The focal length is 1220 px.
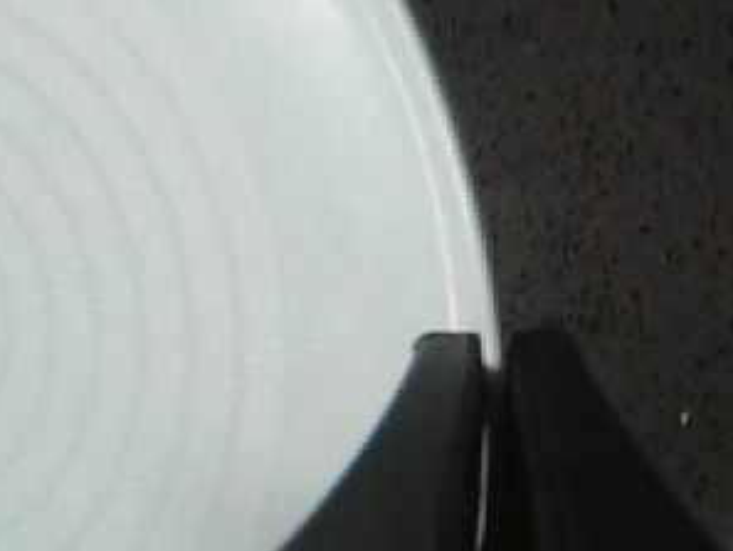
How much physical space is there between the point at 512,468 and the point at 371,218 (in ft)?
0.137

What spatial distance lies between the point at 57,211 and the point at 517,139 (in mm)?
125

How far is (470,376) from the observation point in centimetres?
10.5

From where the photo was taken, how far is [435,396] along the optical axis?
0.102 meters

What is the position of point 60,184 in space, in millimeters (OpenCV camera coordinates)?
(-37, -11, 153)

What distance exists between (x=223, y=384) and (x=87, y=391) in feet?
0.062

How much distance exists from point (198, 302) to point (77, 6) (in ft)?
0.127

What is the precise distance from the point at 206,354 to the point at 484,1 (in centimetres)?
14.0

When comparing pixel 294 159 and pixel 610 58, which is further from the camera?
pixel 610 58

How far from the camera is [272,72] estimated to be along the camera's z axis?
139 millimetres

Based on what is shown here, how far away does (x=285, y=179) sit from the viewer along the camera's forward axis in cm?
14.0

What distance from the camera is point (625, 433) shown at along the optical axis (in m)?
0.097

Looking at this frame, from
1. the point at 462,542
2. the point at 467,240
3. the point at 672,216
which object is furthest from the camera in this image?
the point at 672,216

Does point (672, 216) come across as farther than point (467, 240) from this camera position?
Yes

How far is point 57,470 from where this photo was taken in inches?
6.22

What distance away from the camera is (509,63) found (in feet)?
0.845

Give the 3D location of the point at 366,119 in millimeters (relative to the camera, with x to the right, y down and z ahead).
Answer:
(0, -17, 135)

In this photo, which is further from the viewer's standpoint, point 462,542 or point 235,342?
point 235,342

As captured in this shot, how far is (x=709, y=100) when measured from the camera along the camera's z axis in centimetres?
23.6

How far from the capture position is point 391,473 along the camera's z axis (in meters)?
0.091

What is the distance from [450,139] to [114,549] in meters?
0.065

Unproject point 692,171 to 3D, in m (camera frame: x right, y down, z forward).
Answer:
(0.064, -0.020, 0.237)

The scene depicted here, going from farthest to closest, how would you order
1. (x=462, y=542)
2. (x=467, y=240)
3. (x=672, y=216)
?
(x=672, y=216) > (x=467, y=240) > (x=462, y=542)
